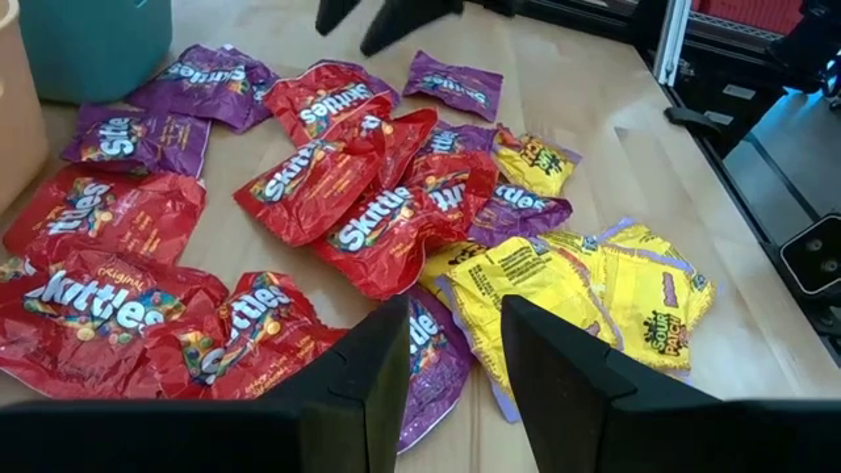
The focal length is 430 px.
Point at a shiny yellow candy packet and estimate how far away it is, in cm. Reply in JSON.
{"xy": [535, 163], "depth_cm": 30.4}
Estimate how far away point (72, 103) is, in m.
0.264
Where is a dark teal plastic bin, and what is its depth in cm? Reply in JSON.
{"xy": [97, 41], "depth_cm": 24.2}
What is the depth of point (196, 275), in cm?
20.0
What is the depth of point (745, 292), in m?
0.283
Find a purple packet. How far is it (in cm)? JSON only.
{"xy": [465, 86], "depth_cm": 37.7}
